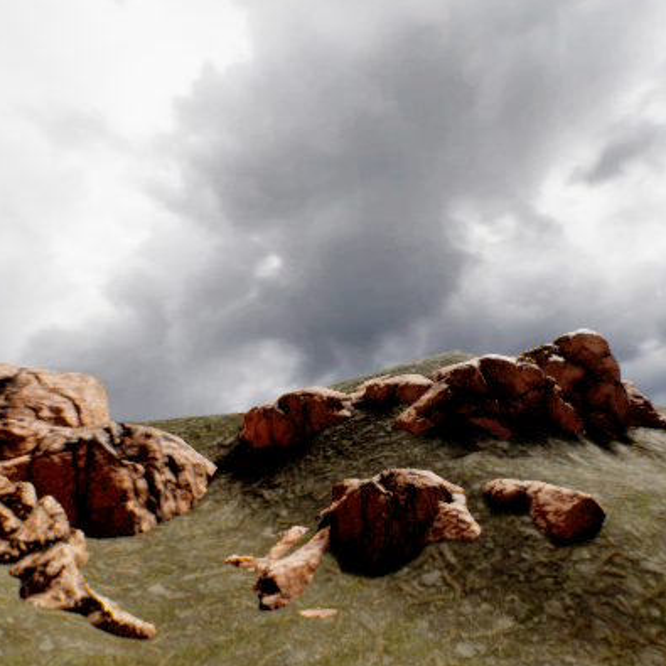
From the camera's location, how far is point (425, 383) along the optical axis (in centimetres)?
3510

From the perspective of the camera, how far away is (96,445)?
30.5m

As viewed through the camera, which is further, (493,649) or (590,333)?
(590,333)

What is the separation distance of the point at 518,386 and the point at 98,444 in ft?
79.6

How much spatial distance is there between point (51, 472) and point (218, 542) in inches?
371

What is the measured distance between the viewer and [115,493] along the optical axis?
96.3ft

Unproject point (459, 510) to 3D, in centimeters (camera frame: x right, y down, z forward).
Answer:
(586, 814, 2408)

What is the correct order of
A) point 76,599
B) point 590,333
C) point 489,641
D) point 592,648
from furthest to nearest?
point 590,333 → point 76,599 → point 489,641 → point 592,648

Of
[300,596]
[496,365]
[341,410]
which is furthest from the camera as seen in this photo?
[341,410]

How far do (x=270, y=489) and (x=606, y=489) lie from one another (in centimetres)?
1824

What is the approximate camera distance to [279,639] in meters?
18.9

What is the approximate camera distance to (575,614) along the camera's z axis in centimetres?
1775

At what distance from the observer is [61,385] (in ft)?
210

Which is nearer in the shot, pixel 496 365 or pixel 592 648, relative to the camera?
pixel 592 648

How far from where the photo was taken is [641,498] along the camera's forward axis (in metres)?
23.6

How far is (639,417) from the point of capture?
1577 inches

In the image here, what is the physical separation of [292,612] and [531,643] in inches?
345

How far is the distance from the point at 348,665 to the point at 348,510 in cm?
893

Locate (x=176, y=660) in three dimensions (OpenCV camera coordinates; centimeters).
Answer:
(-495, 1065, 1804)

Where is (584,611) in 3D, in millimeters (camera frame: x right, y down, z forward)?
(8710, 9637, 17778)

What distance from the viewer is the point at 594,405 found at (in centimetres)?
3876

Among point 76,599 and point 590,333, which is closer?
point 76,599

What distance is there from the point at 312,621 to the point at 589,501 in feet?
39.8
